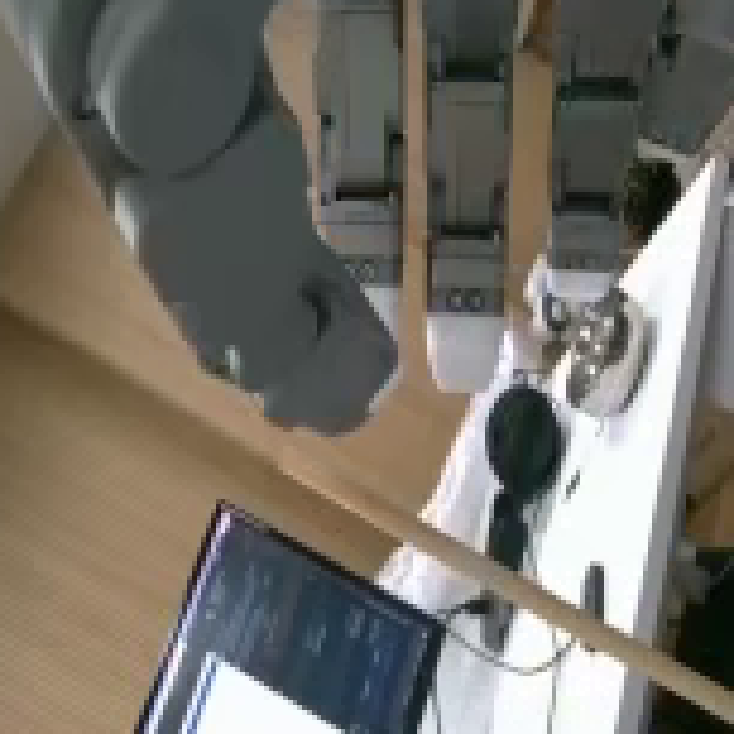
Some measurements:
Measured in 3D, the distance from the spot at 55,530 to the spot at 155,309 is 719 millimeters.
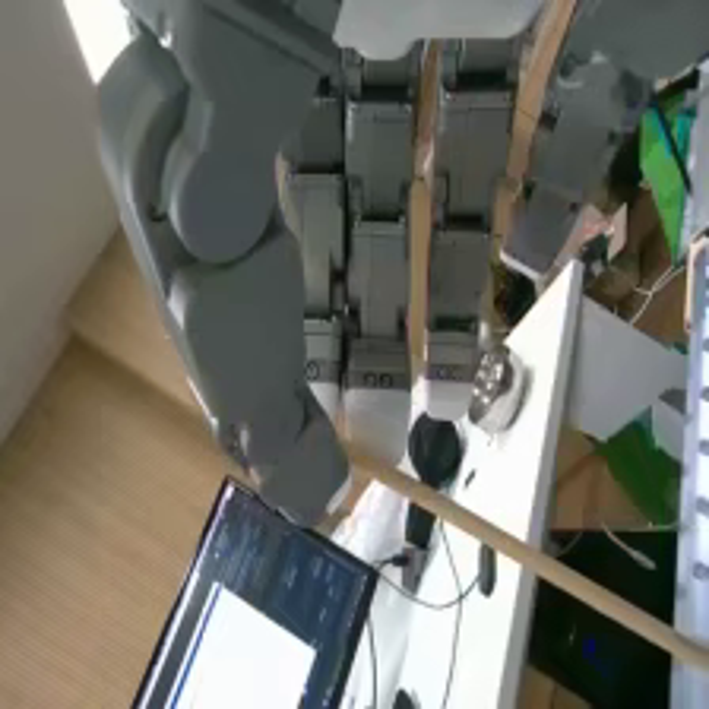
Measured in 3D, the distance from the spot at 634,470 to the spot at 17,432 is 2908 millimeters.
